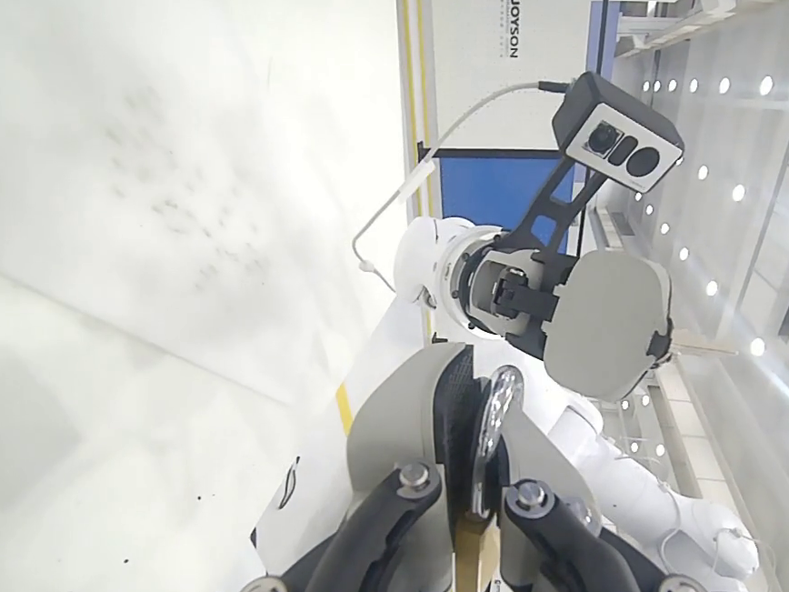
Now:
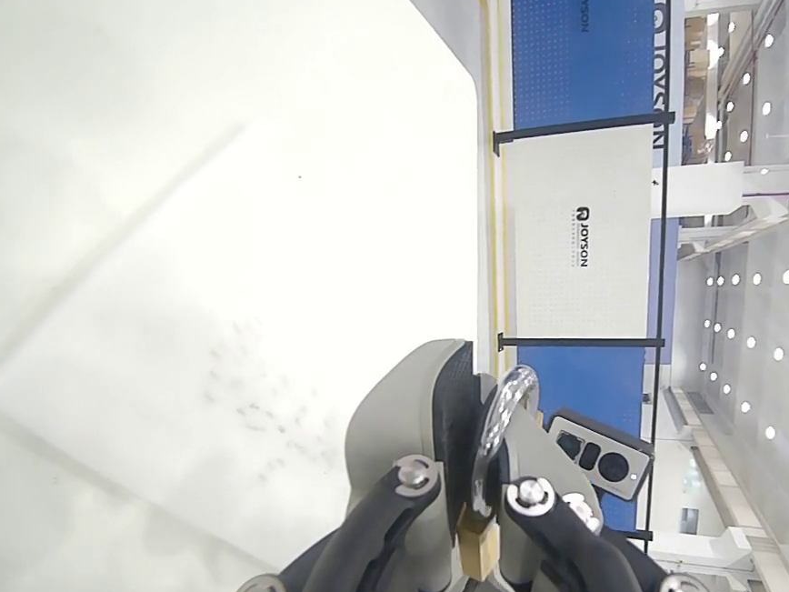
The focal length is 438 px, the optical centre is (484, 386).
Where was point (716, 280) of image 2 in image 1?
[653, 85]
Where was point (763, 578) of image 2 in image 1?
[660, 384]
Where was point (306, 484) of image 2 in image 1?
[244, 295]
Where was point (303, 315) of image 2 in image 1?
[204, 88]
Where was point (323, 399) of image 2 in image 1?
[244, 199]
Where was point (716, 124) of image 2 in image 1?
out of view
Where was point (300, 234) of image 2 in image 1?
out of view
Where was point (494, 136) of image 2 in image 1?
out of view
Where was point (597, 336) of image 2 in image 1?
[526, 147]
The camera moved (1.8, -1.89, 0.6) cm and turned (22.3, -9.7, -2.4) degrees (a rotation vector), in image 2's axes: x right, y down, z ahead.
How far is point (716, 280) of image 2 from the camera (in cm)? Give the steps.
Match in image 1: (653, 85)
Lens distortion: too large to triangulate
Estimated depth ≈ 816.1 cm
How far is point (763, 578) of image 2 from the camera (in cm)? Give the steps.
Match in image 1: (660, 384)
Lens distortion: too large to triangulate
Estimated depth ≈ 669.2 cm
